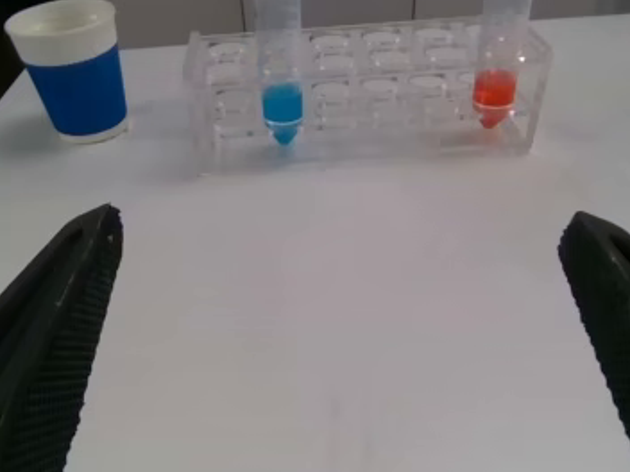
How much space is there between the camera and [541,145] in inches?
16.79

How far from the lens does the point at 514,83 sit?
0.396 metres

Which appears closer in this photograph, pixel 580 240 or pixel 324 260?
pixel 580 240

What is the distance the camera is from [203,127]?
394 mm

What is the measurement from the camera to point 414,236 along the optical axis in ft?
1.153

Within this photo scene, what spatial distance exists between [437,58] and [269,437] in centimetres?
27.3

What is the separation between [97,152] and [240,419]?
0.273 m

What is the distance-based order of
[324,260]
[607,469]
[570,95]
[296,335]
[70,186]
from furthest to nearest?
[570,95] > [70,186] > [324,260] > [296,335] > [607,469]

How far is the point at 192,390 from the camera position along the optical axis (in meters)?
0.269

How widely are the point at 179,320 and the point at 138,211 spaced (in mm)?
109

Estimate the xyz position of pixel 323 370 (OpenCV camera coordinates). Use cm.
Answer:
(0.4, 6.5, 27.5)

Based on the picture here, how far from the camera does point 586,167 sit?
0.402 metres

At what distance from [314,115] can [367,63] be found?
49 millimetres

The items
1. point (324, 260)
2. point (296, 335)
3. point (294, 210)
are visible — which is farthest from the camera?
point (294, 210)

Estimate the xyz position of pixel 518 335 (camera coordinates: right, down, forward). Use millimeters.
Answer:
(100, 49, 290)

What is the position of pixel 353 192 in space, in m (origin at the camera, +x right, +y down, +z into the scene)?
(0.025, -0.029, 0.389)

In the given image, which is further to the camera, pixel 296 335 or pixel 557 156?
pixel 557 156

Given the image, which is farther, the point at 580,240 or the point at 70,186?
the point at 70,186

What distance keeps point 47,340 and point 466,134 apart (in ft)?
1.258

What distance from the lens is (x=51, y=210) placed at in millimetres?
386

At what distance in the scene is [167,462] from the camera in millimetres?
240

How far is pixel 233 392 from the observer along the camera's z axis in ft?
0.877

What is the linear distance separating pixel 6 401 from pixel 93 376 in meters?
0.222
